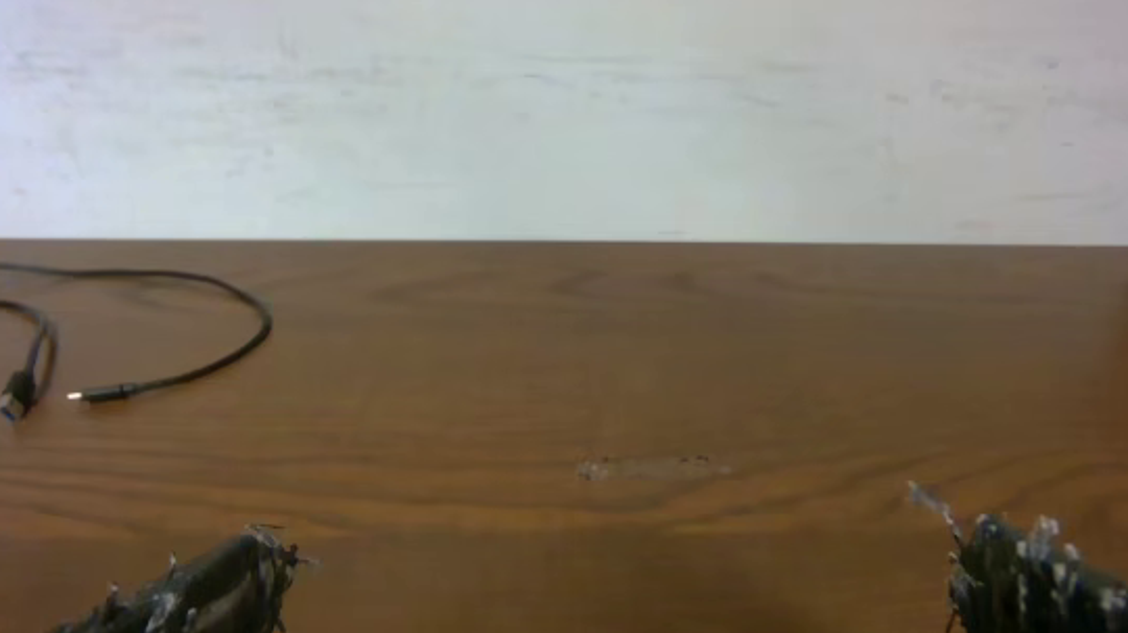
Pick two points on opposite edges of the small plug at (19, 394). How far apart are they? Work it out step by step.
True size ≈ 3.0 cm
Edge pixels: (7, 419), (31, 372)
Size in the image = √((31 − 7)² + (419 − 372)²) = 53 px
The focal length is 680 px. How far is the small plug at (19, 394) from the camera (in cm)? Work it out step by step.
Depth = focal length × true size / size in the image = 680 × 3.0 / 53 = 38.5 cm
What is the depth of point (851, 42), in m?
0.530
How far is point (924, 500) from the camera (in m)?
0.343
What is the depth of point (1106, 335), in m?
0.494
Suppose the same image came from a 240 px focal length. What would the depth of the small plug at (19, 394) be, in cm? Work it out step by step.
Depth = focal length × true size / size in the image = 240 × 3.0 / 53 = 13.6 cm
